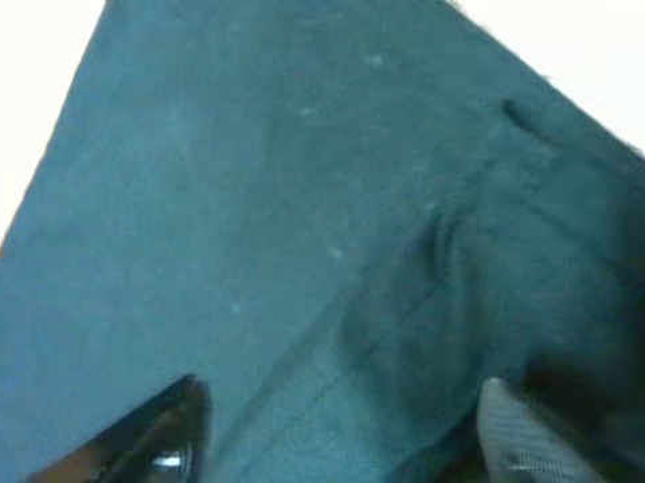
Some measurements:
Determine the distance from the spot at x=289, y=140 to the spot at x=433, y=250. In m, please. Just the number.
0.070
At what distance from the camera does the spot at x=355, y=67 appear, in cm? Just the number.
15.1
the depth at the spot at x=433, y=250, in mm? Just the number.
139
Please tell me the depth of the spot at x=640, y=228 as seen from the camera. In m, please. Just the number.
0.107
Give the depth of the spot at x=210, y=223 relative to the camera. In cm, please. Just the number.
19.6
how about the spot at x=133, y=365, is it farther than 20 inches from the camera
no
